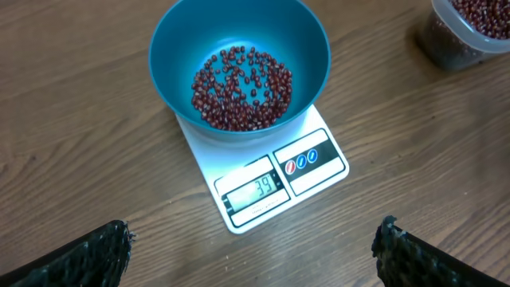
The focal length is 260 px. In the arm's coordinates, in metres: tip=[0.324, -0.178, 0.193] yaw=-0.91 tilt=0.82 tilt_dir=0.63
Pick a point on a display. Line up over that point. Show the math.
Display: at (255, 191)
Going straight down, the gripper lands at: (248, 239)
Gap right in the picture ≈ 0.007 m
Gap up in the picture ≈ 0.049 m
Picture right, in the arm's axes = (cos(yaw), sin(yaw)) = (cos(-0.91), sin(-0.91)) = (0.614, -0.790)
Picture up, in the arm's axes = (-sin(yaw), cos(yaw)) = (0.790, 0.614)
Move = gap right × picture right + gap up × picture up = 0.007 × (0.614, -0.790) + 0.049 × (0.790, 0.614) = (0.043, 0.025) m
New position = tip + move = (0.324, -0.178) + (0.043, 0.025) = (0.367, -0.153) m
Length of the move = √(0.043² + 0.025²) = 0.050 m
Lined up before moving (within 0.02 m)? 0.050 ≥ 0.02, so no
